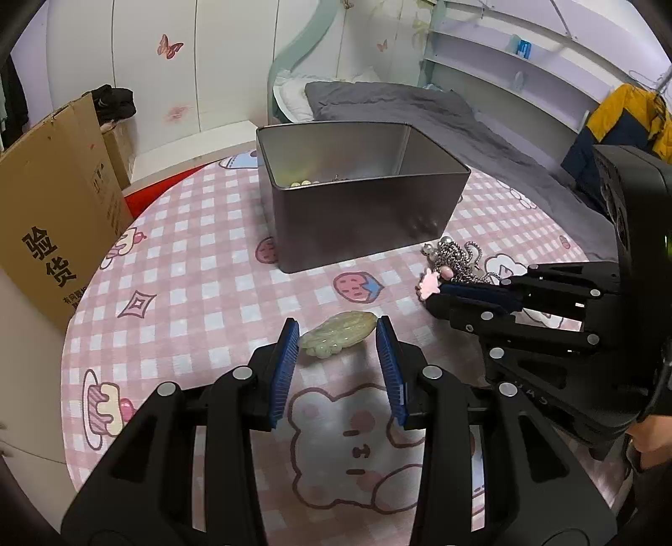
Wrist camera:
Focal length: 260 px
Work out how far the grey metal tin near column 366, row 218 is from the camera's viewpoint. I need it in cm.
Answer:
15.9 cm
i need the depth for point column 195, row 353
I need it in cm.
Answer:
12.6 cm
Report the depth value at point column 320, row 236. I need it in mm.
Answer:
157 mm
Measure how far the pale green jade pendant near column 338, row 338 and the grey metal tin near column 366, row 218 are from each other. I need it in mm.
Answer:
78 mm
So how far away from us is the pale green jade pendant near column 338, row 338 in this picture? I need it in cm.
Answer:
11.4 cm
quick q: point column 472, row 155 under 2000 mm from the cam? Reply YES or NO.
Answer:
YES
